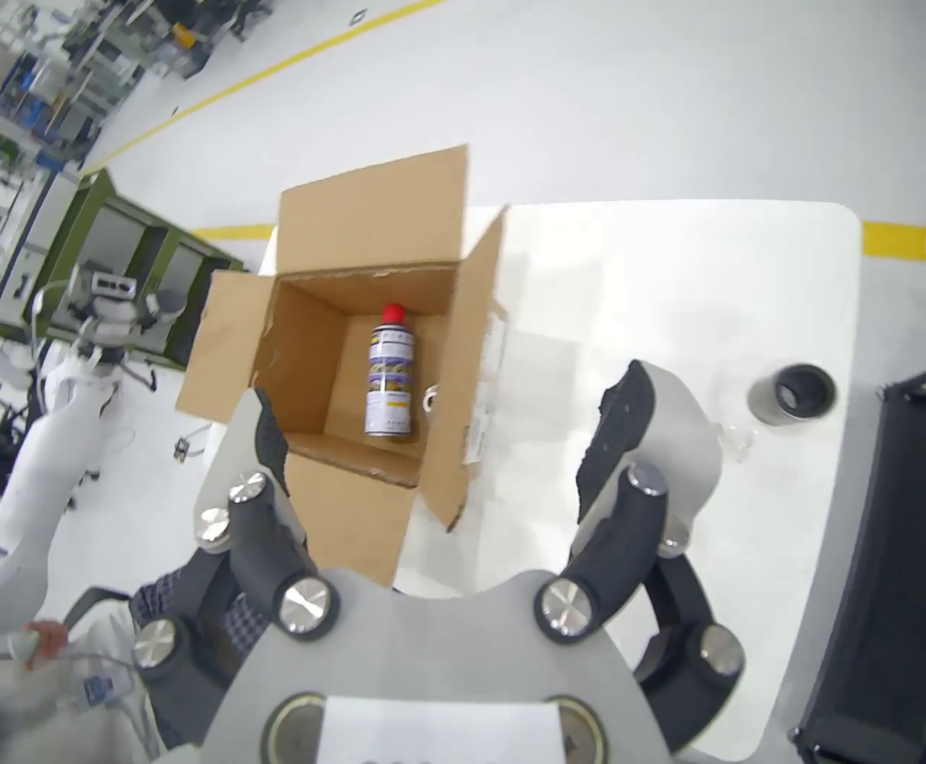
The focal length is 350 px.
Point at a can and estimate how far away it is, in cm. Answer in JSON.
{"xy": [390, 377], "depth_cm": 48.6}
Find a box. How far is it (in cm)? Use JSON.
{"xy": [376, 210], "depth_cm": 40.4}
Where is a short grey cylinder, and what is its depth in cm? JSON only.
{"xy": [799, 394], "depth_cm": 28.9}
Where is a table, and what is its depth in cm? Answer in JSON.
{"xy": [651, 276], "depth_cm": 42.4}
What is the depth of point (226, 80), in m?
3.20
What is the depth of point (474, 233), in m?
0.56
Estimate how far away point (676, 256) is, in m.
0.41
